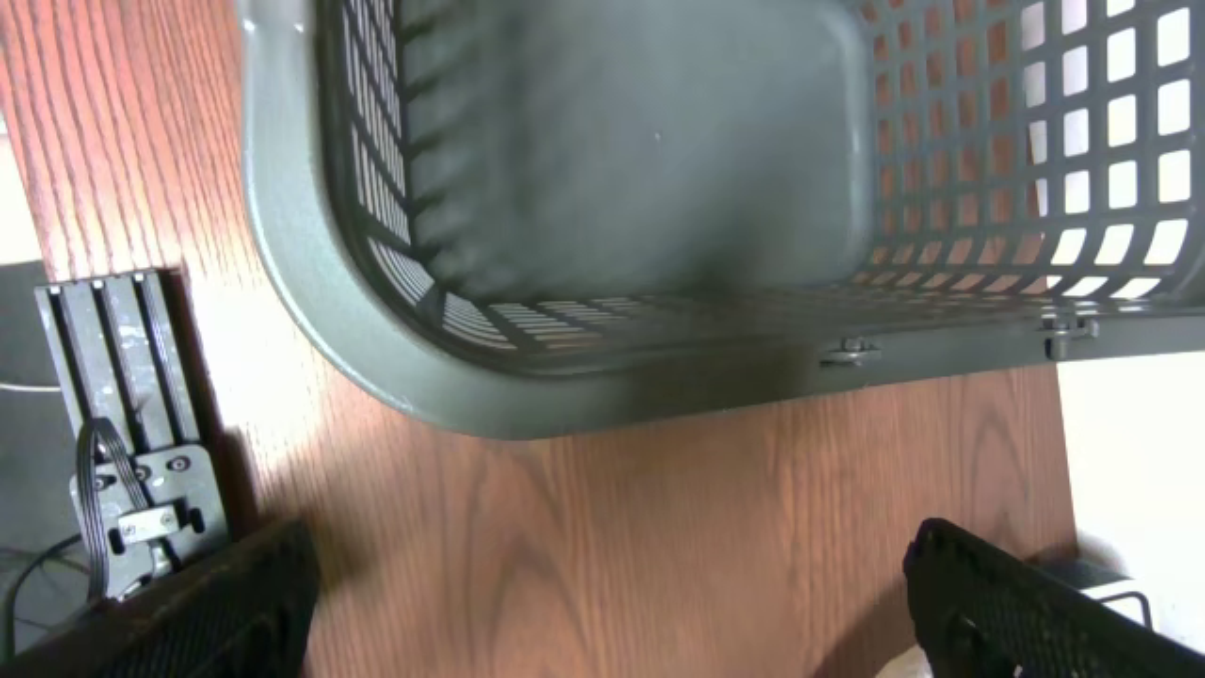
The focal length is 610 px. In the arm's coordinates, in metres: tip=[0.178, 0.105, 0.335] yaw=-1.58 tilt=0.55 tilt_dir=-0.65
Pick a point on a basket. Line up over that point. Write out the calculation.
Basket: pixel (595, 198)
Going straight down, the gripper lands at: (500, 450)
Error right in the picture: about 0.107 m
Error up in the picture: about 0.124 m
Picture right, in the arm's axes = (cos(yaw), sin(yaw)) = (cos(-1.58), sin(-1.58)) = (-0.009, -1.000)
Picture up, in the arm's axes = (-sin(yaw), cos(yaw)) = (1.000, -0.009)
Move = error right * picture right + error up * picture up = 0.107 * (-0.009, -1.000) + 0.124 * (1.000, -0.009) = (0.123, -0.108) m
Goal = tip + move = (0.178, 0.105) + (0.123, -0.108) = (0.301, -0.003) m
Distance to move = sqrt(0.123^2 + (-0.108)^2) = 0.164 m
Already lined up (within 0.02 m)? 0.164 >= 0.02, so no
